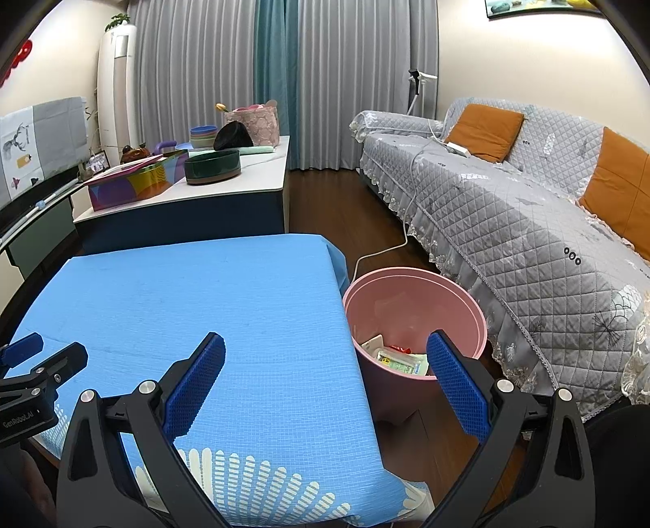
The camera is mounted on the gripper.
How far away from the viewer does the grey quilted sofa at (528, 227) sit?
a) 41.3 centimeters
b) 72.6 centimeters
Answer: a
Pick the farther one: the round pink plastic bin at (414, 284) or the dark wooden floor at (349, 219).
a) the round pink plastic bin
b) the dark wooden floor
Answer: b
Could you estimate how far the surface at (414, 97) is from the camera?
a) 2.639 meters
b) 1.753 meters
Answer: b
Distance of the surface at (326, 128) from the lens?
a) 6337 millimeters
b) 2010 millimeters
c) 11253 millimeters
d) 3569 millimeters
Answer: b
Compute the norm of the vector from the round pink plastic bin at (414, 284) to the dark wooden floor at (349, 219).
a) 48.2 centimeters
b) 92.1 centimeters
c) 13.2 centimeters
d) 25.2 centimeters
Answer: b
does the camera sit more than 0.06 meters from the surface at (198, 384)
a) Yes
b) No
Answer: a
